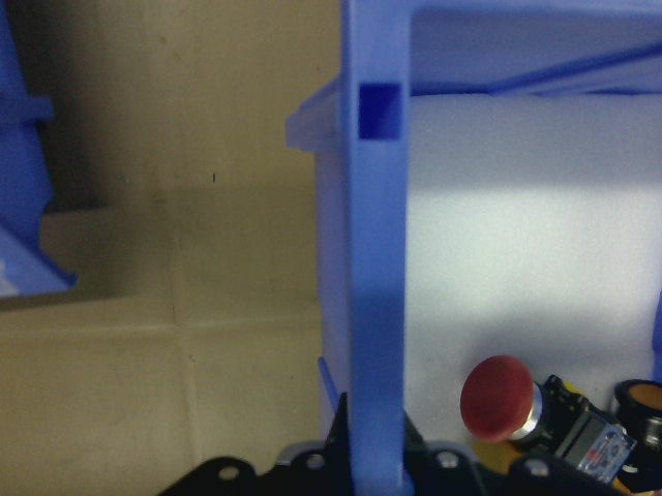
Along the camera's viewing axis, the spot at pixel (471, 329) is 222mm out.
Between the spot at pixel (382, 35) and the spot at pixel (284, 198), the one more in the foreground is the spot at pixel (382, 35).
distance from the spot at pixel (269, 319) to the spot at pixel (382, 35) is roughly 302mm
Between the spot at pixel (623, 345) and the spot at pixel (217, 338), the more distant from the lens is the spot at pixel (217, 338).
The camera is separated from the spot at pixel (208, 312) by 355mm.
The spot at pixel (269, 319) lies at roughly 362mm from the camera.
Measured point to point, the spot at pixel (471, 329) and the spot at pixel (623, 345) are 86mm apart.
